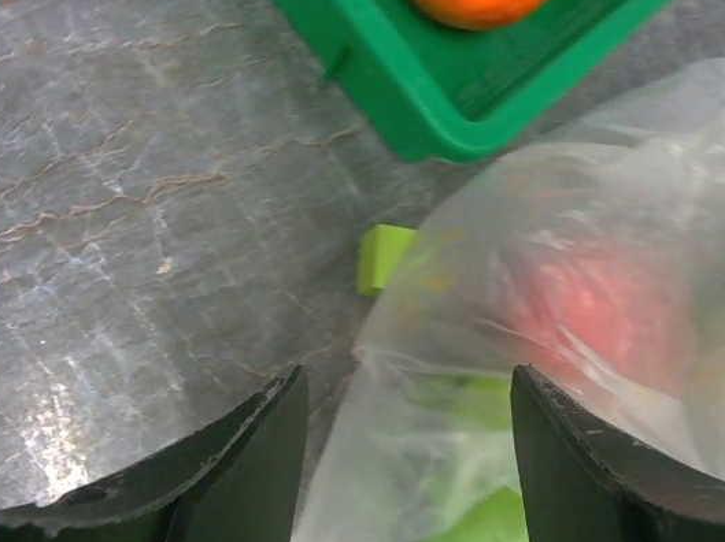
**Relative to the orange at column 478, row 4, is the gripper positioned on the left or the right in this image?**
Left.

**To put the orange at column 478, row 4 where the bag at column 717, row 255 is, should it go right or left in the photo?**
Right.

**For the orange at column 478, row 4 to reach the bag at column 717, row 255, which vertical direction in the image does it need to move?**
Down.

